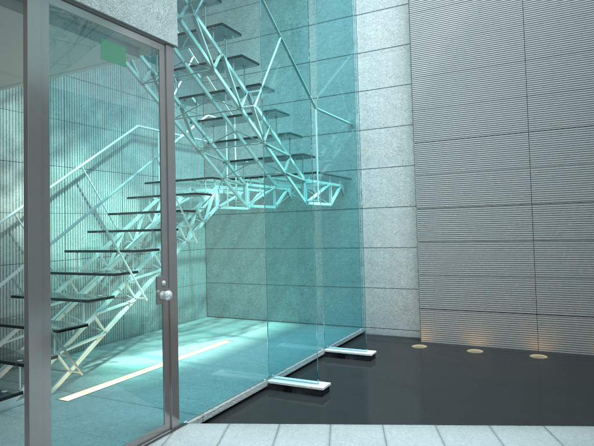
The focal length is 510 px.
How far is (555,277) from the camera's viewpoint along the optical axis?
4297mm

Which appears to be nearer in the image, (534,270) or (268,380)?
(268,380)

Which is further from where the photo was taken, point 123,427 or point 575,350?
point 575,350

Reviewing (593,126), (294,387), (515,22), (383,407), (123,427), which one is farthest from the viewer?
(515,22)

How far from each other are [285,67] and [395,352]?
2.56m

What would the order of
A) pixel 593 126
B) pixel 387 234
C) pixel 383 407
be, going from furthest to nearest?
pixel 387 234 > pixel 593 126 > pixel 383 407

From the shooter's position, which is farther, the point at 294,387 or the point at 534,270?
the point at 534,270

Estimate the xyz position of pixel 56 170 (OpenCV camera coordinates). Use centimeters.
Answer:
(-100, -14, 214)

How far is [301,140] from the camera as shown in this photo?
11.5 feet

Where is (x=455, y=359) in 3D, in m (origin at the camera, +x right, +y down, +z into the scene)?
(1.27, 1.25, 4.15)

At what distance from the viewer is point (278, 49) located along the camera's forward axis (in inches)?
142

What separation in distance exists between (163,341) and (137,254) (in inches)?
19.3

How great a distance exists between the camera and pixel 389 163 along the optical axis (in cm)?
516

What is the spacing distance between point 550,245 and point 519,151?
2.76ft

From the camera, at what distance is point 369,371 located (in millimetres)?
3863

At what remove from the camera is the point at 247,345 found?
132 inches

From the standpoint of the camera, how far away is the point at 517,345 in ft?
14.5

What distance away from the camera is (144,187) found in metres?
2.59

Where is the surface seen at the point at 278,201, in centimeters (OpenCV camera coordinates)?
(-13, -2, 357)

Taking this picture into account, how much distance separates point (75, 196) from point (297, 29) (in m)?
2.00

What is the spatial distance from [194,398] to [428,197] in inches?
114

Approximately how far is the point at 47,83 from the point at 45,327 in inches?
39.1

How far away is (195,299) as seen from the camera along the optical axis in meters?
2.90
